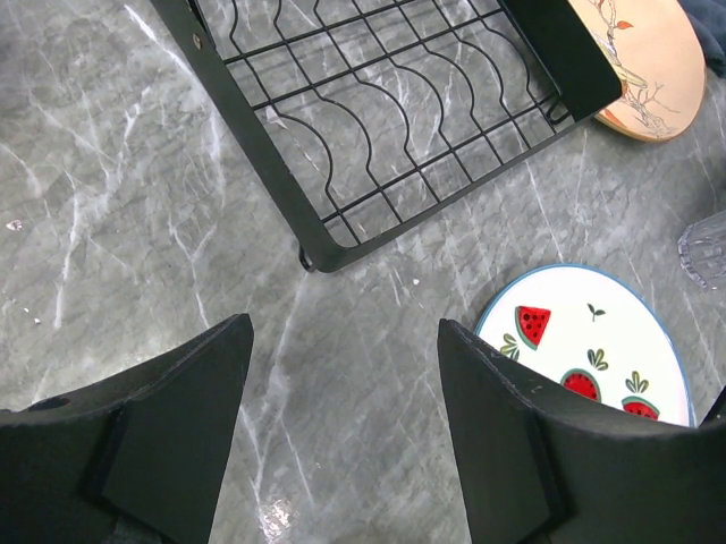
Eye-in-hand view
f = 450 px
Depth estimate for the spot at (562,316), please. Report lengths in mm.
354 millimetres.
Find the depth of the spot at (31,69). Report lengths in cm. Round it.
28 centimetres.
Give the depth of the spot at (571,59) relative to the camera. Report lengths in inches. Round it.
15 inches.
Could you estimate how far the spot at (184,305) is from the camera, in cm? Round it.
28 centimetres.
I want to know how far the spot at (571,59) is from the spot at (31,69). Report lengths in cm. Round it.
40 centimetres.
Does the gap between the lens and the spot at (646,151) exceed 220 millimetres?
Yep.
